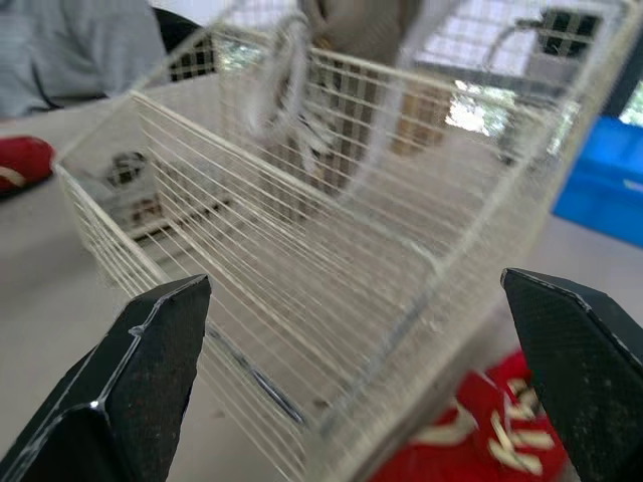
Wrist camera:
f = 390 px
What margin of depth does point (214, 234) have over point (399, 462)?
Answer:
164 mm
For the log: distance between point (566, 428) and point (128, 318)?
Answer:
85 mm
Find the real distance, not the image one, between point (399, 462) and point (330, 265).
Answer:
162 mm
Is the distance from the camera to point (330, 265) greater than the distance to point (566, 428)?
Answer:
Yes
Tell me the distance between the camera and point (576, 411).
Answer:
71 mm
What's the range from the camera to point (128, 318)?
Answer:
70 mm
Guess how far point (16, 182) is from the lens.
Answer:
397 mm
